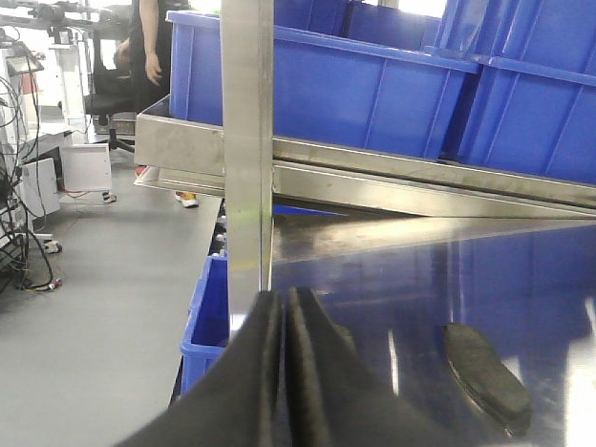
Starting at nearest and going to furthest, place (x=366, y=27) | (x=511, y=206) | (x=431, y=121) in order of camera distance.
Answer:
(x=511, y=206) → (x=431, y=121) → (x=366, y=27)

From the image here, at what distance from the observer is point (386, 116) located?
747mm

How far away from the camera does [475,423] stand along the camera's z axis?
32.8cm

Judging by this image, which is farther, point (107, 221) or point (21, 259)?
point (107, 221)

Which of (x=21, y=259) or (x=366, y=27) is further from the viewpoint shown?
(x=21, y=259)

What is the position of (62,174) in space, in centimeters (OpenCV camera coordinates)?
(-131.3, -27.4, 261.6)

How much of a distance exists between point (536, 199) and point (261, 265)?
420 mm

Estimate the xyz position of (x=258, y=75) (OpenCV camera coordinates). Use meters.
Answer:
(-0.049, -0.181, 0.574)

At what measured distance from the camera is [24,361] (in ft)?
4.803

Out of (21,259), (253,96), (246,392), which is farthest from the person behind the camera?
(21,259)

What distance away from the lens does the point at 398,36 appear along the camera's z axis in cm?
123.0

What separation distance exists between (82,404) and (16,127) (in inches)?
44.55

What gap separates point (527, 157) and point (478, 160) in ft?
0.243

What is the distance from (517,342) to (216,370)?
1.283ft

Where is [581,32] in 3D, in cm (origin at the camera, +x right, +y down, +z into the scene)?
(40.0, -27.0, 67.6)

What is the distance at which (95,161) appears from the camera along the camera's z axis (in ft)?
8.498

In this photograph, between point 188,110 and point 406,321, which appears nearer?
point 406,321

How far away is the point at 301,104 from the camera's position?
0.737 meters

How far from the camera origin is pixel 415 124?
2.480ft

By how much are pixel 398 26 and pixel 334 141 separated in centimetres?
62.5

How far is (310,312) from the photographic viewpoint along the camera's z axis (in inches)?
4.24

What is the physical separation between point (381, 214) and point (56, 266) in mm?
1758

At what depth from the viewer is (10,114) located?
1.811 m
